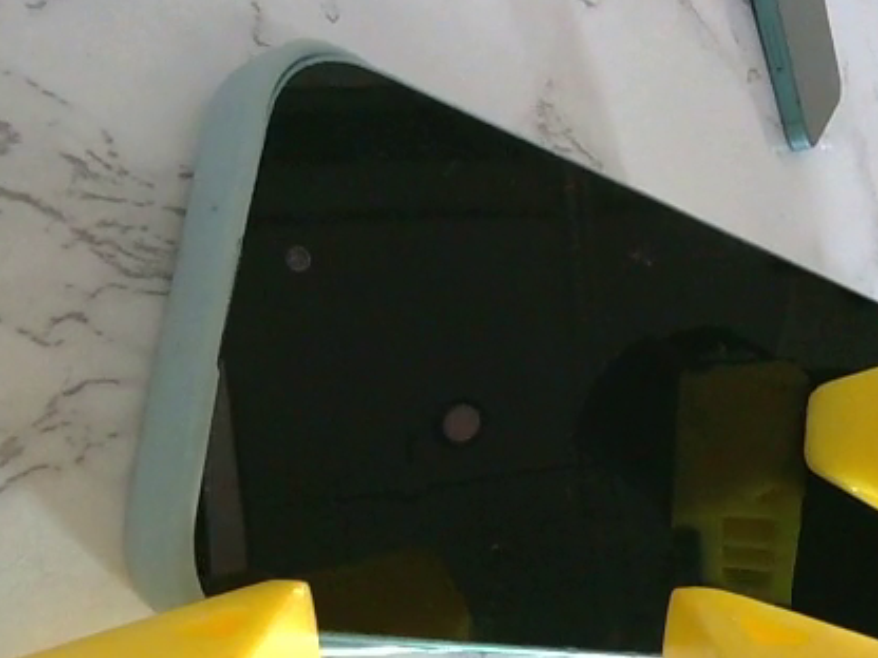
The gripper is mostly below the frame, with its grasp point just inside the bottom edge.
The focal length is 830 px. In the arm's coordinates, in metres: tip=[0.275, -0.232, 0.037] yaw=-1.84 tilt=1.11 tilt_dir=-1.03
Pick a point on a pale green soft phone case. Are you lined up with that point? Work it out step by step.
Pale green soft phone case: at (178, 397)
Spot straight below the gripper: (383, 618)
Offset right in the picture ≈ -0.028 m
Offset up in the picture ≈ 0.026 m
Picture right, in the arm's axes = (cos(yaw), sin(yaw)) = (cos(-1.84), sin(-1.84)) = (-0.266, -0.964)
Picture up, in the arm's axes = (-sin(yaw), cos(yaw)) = (0.964, -0.266)
Move = offset right × picture right + offset up × picture up = -0.028 × (-0.266, -0.964) + 0.026 × (0.964, -0.266) = (0.033, 0.020) m
Target = tip + move = (0.275, -0.232) + (0.033, 0.020) = (0.308, -0.212) m
Length of the move = √(0.033² + 0.020²) = 0.039 m
Lined up (within 0.02 m)? 0.039 ≥ 0.02, so no
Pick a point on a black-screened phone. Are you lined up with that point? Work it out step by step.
Black-screened phone: at (530, 418)
Spot straight below the gripper: (383, 618)
Offset right in the picture ≈ 0.022 m
Offset up in the picture ≈ 0.028 m
Picture right, in the arm's axes = (cos(yaw), sin(yaw)) = (cos(-1.84), sin(-1.84)) = (-0.266, -0.964)
Picture up, in the arm's axes = (-sin(yaw), cos(yaw)) = (0.964, -0.266)
Move = offset right × picture right + offset up × picture up = 0.022 × (-0.266, -0.964) + 0.028 × (0.964, -0.266) = (0.021, -0.029) m
Target = tip + move = (0.275, -0.232) + (0.021, -0.029) = (0.296, -0.261) m
Length of the move = √(0.021² + (-0.029)²) = 0.036 m
Lined up (within 0.02 m)? 0.036 ≥ 0.02, so no
